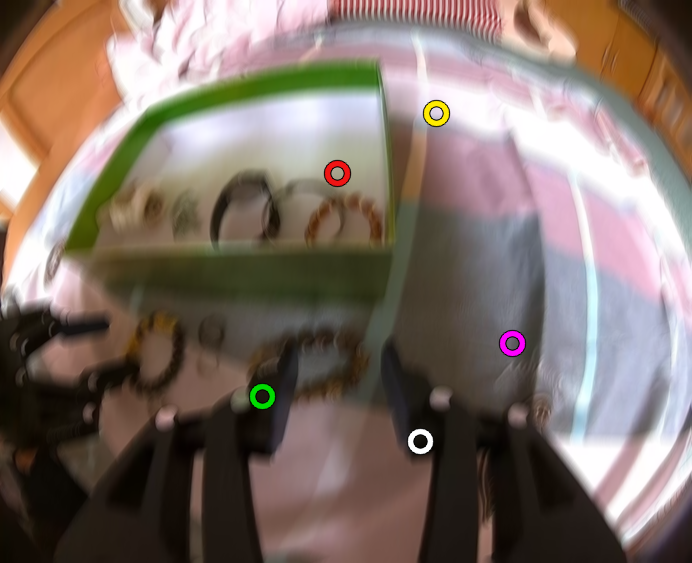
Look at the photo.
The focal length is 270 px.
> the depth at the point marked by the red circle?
0.219 metres
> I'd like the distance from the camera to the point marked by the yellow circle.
0.249 metres
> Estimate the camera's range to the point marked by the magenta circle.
0.150 metres
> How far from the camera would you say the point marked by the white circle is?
0.065 metres
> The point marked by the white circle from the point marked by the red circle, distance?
0.210 metres
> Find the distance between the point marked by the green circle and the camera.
0.081 metres
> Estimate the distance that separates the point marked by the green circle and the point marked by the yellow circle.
0.317 metres
